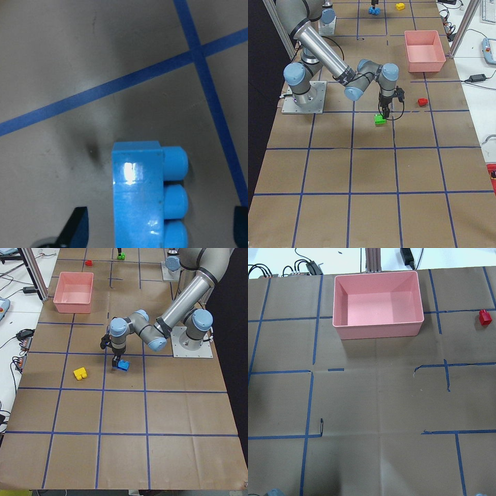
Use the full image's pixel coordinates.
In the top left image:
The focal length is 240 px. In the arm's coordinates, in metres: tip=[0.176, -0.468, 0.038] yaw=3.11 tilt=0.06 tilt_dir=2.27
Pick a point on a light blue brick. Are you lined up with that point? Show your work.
Light blue brick: pixel (138, 201)
Going straight down, the gripper lands at: (160, 200)
Gap right in the image ≈ -0.016 m
Gap up in the image ≈ -0.001 m
Image right, in the arm's axes = (cos(yaw), sin(yaw)) = (cos(3.11), sin(3.11)) = (-1.000, 0.032)
Image up, in the arm's axes = (-sin(yaw), cos(yaw)) = (-0.032, -1.000)
Move = gap right * image right + gap up * image up = -0.016 * (-1.000, 0.032) + (-0.001) * (-0.032, -1.000) = (0.016, 0.000) m
New position = tip + move = (0.176, -0.468) + (0.016, 0.000) = (0.192, -0.468) m
Length of the move = sqrt(0.016^2 + 0.000^2) = 0.016 m
Lined up (within 0.02 m)? 0.016 < 0.02, so yes
